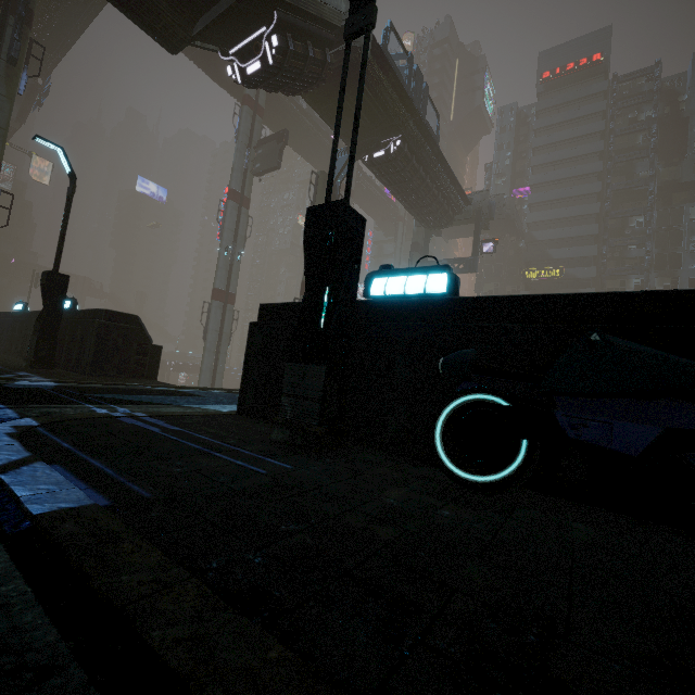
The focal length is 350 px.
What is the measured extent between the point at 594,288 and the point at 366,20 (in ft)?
174

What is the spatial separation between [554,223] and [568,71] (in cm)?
2270

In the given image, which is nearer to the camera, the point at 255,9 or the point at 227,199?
the point at 255,9

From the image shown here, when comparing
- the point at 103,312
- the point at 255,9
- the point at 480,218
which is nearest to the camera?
the point at 103,312

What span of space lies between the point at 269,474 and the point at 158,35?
18764 mm

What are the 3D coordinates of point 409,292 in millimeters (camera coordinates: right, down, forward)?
(809, -710, 4500)

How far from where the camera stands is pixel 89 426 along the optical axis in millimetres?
3852

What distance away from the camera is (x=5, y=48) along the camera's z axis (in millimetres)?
18719

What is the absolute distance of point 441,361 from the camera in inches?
142

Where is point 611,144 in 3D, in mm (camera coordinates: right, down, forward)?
(36596, -28030, 48094)

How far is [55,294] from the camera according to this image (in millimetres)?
10680

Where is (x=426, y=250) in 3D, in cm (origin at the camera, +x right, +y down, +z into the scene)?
(855, -1056, 3775)

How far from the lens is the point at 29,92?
3994 centimetres

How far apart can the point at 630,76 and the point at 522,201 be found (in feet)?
68.0

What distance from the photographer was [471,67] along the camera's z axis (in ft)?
222

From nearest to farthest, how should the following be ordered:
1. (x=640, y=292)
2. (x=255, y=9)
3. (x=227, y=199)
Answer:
(x=640, y=292), (x=255, y=9), (x=227, y=199)

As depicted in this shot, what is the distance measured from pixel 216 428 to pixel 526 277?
5537 centimetres

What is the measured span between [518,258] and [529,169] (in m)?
14.8

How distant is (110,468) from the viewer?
2.58 metres

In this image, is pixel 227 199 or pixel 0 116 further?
pixel 227 199

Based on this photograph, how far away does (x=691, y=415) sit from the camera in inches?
94.9

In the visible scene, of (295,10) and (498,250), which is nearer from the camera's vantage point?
(295,10)

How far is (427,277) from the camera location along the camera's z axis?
4.43 metres
